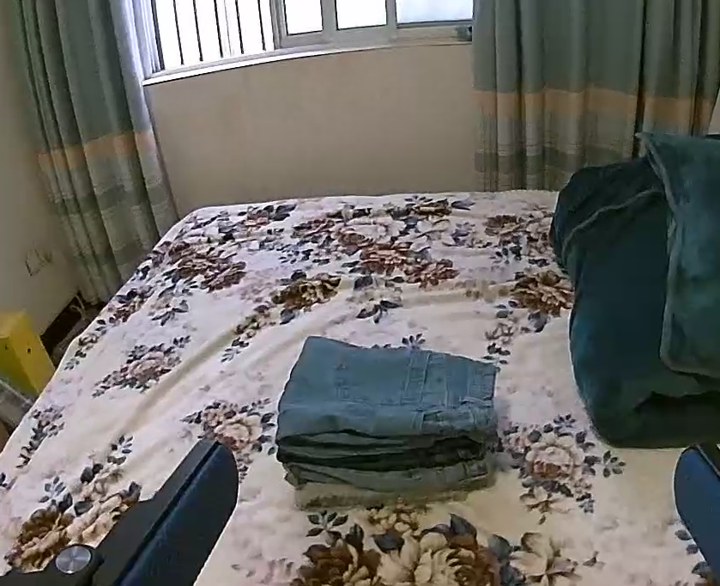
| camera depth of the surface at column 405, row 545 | 28.5 inches |
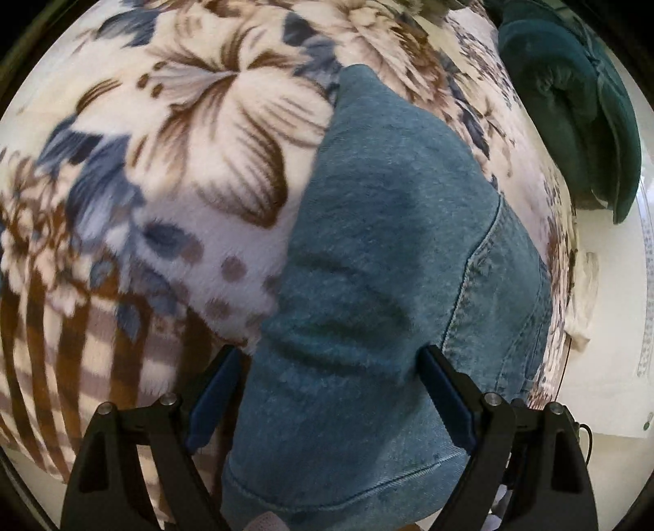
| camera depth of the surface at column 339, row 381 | 3.5 inches |
